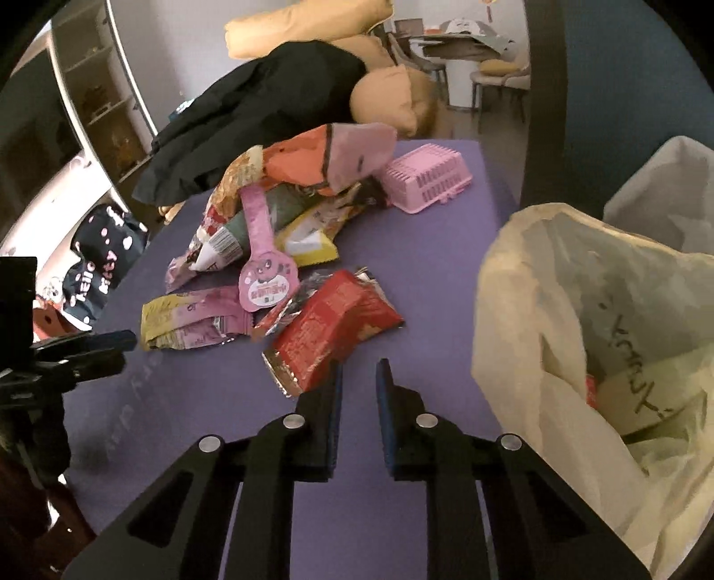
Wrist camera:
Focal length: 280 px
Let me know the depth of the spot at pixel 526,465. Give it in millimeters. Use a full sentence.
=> In this image, the depth of the spot at pixel 526,465 is roughly 54 millimeters.
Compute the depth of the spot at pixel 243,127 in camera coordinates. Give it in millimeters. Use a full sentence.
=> Looking through the camera, the spot at pixel 243,127 is about 427 millimeters away.
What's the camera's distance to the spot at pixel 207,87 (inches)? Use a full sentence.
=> From the viewpoint of this photo, the spot at pixel 207,87 is 57 inches away.
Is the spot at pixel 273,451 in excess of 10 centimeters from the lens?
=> no
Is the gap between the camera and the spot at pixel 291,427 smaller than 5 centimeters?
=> no
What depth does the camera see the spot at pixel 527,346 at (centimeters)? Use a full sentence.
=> The range from the camera to the spot at pixel 527,346 is 9 centimeters.
